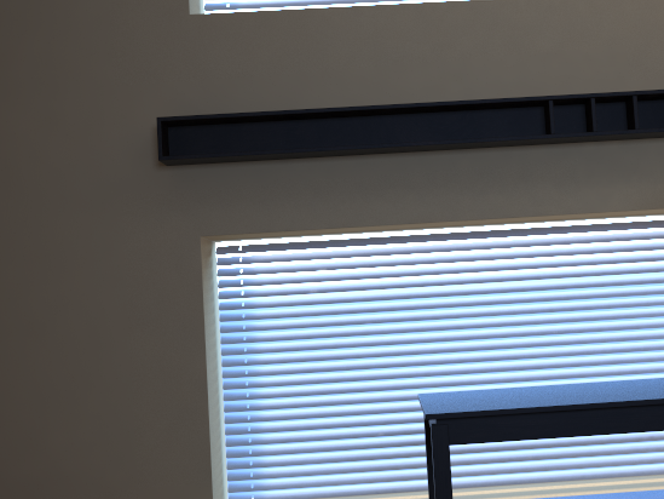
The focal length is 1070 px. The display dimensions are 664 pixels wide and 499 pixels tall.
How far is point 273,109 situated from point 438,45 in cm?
91

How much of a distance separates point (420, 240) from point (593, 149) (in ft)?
3.43

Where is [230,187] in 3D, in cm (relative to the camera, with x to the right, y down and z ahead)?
(-51, -32, 549)

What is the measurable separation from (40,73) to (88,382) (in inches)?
62.2

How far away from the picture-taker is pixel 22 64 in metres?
5.58

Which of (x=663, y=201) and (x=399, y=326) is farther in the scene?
(x=399, y=326)

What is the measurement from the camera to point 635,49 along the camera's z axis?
543 cm

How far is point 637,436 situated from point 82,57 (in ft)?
11.5

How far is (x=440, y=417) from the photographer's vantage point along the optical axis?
12.1 ft

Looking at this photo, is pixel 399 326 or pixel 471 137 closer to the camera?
pixel 471 137

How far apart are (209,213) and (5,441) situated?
1.50m

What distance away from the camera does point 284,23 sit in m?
5.53

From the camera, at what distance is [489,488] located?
18.4 ft

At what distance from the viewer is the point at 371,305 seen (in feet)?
19.0

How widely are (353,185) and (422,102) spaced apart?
21.9 inches

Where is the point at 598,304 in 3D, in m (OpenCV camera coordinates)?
(1.44, 0.30, 5.72)

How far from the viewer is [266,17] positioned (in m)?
5.54

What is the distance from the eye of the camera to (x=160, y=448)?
544 cm

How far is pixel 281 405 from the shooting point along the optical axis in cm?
577

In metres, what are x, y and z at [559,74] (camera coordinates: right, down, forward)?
(1.17, -0.90, 5.44)
